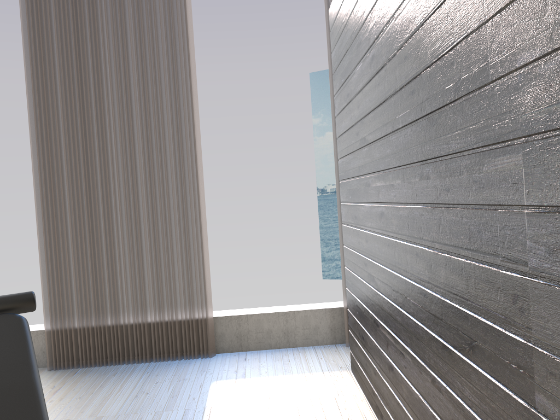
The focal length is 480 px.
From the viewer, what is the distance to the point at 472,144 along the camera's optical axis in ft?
3.58

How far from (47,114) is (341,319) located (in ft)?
8.03

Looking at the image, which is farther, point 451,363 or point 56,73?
point 56,73

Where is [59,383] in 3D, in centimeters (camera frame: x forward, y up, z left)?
(302, -108, 137)

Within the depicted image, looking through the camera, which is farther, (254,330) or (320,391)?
(254,330)

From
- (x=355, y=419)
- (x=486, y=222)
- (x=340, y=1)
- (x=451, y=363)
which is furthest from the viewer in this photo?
(x=340, y=1)

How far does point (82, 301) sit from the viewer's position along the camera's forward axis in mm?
3289

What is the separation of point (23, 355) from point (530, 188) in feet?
5.50

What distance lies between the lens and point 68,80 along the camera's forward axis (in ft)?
10.6

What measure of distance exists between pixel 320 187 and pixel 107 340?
31483 mm

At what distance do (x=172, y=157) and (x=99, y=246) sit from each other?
2.54 feet

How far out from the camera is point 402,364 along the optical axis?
1781mm

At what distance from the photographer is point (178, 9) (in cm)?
326

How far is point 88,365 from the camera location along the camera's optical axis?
3279 millimetres

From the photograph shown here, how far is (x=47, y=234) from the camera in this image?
128 inches

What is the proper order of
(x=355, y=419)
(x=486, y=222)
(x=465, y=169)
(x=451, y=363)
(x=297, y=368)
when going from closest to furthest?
(x=486, y=222)
(x=465, y=169)
(x=451, y=363)
(x=355, y=419)
(x=297, y=368)

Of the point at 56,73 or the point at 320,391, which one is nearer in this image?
the point at 320,391

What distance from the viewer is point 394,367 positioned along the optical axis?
190 centimetres

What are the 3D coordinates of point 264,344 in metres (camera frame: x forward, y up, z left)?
(3.41, -0.95, 0.11)

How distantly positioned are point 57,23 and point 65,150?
853mm

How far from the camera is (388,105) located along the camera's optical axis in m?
1.75

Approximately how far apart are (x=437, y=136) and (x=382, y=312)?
968 millimetres

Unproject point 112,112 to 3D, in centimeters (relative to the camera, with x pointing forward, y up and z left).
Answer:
(326, 66, 113)
